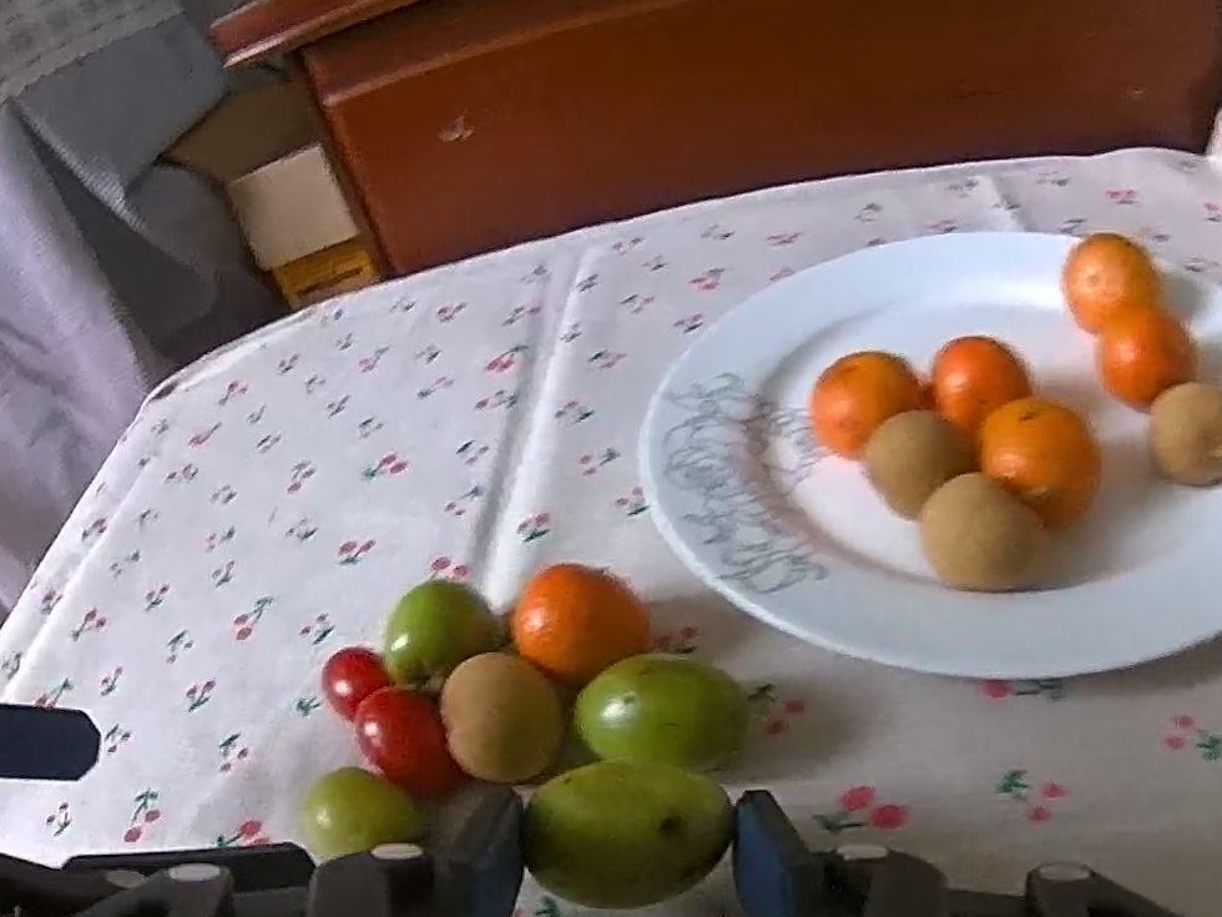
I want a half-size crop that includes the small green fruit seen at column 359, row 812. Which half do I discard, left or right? right
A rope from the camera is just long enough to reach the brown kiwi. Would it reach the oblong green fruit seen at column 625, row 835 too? yes
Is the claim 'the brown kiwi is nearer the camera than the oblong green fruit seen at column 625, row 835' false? yes
